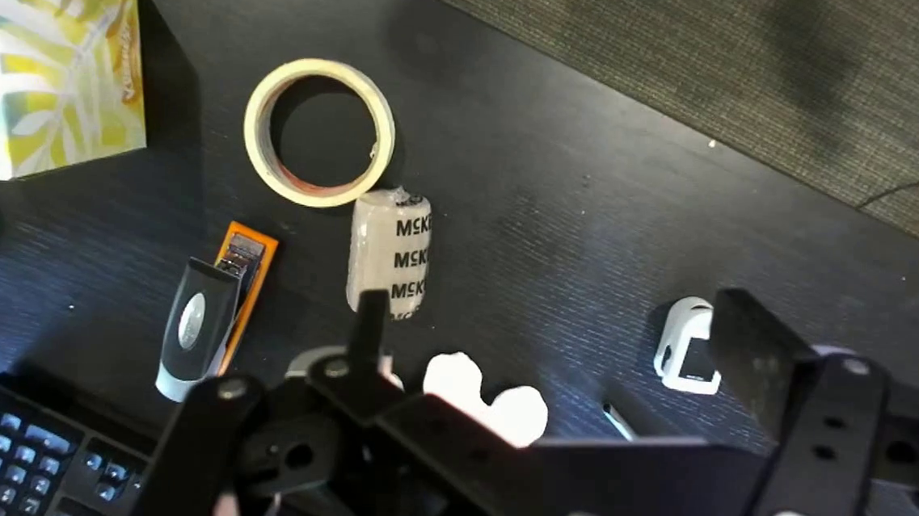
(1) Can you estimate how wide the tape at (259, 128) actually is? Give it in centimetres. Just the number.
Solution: 9.4
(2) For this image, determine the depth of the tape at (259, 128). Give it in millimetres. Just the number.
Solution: 379
